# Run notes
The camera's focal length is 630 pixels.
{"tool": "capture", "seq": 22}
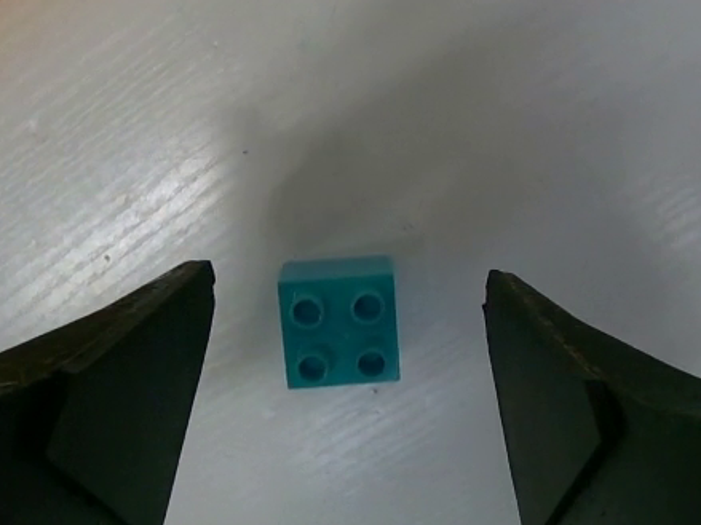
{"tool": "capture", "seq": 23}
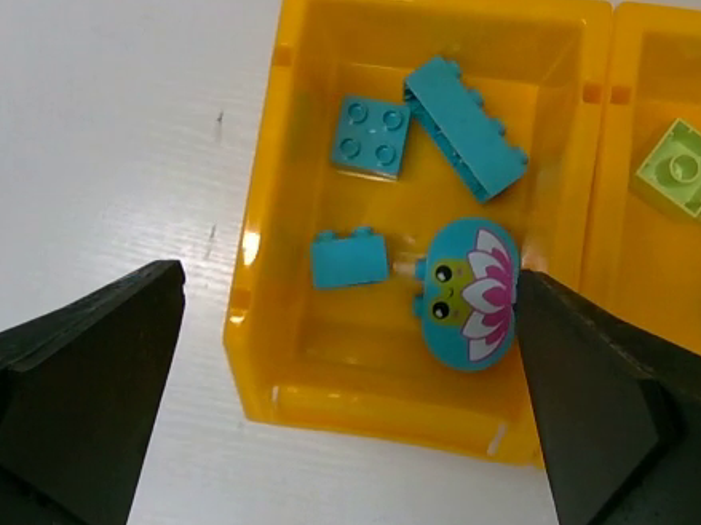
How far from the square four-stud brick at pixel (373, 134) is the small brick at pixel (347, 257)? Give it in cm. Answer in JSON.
{"estimate_cm": 5.7}
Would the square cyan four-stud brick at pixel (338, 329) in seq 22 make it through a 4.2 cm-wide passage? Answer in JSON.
{"estimate": true}
